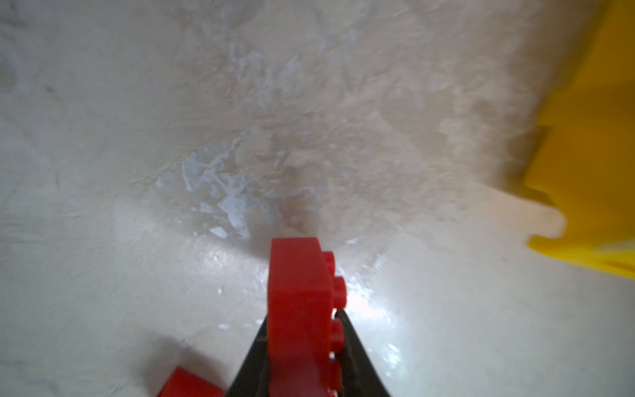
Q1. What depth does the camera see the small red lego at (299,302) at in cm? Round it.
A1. 6

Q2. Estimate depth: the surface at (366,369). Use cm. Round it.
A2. 6

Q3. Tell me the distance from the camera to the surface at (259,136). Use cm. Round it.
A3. 10

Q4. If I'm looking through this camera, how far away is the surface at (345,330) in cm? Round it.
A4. 8

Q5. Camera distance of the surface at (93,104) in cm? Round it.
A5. 10

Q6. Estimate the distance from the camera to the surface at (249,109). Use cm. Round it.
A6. 10

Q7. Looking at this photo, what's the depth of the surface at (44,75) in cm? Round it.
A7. 9

